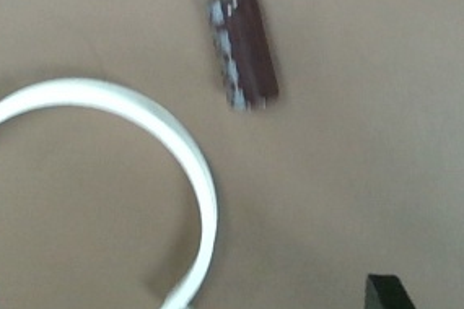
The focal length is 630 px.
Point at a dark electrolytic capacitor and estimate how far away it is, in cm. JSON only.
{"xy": [236, 21], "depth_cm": 33.3}
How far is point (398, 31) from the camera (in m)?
0.359
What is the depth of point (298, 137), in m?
0.374
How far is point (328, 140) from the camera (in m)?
0.373
